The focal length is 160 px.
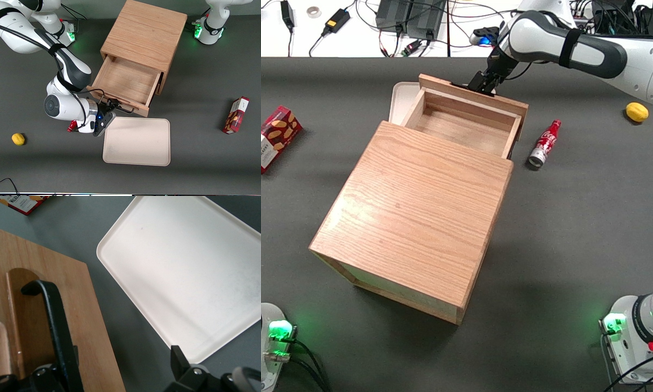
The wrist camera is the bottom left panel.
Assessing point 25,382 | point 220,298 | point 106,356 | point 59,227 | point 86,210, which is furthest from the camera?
point 59,227

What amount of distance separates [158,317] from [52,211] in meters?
0.507

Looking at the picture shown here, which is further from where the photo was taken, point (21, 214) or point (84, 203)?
point (21, 214)

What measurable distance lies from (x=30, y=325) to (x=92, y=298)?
14.5cm

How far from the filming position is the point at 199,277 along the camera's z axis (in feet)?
1.056

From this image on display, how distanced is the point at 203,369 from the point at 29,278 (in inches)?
7.74

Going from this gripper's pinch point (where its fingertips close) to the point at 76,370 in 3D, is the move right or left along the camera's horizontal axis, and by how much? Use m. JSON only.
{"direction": "left", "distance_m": 0.032}

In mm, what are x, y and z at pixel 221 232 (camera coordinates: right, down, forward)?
(176, -122, 308)

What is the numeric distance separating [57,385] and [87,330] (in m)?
0.156

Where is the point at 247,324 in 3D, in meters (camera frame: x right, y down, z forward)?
(0.209, 0.055, 0.282)

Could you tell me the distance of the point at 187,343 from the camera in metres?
0.325

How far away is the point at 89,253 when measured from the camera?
1.490 feet

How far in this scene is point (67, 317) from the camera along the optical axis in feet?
0.707

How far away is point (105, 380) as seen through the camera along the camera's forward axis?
212mm

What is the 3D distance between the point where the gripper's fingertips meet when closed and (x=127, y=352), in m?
0.247

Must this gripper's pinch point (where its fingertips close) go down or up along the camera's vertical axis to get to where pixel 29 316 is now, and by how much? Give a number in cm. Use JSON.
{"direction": "up", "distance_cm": 3.1}

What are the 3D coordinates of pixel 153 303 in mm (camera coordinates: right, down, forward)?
(48, 21, 362)

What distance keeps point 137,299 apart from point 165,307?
0.069 meters

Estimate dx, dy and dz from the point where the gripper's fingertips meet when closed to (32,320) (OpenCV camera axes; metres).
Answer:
(-0.091, -0.027, 0.003)

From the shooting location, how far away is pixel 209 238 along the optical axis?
317 mm

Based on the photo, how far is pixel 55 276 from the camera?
234 mm

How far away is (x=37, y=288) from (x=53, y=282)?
0.256 ft

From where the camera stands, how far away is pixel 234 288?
0.962ft

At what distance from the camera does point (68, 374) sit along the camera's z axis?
10.8 centimetres

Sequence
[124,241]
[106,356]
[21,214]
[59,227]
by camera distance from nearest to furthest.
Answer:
[106,356], [124,241], [59,227], [21,214]

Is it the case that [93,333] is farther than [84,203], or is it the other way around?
[84,203]

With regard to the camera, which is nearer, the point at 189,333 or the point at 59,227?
the point at 189,333
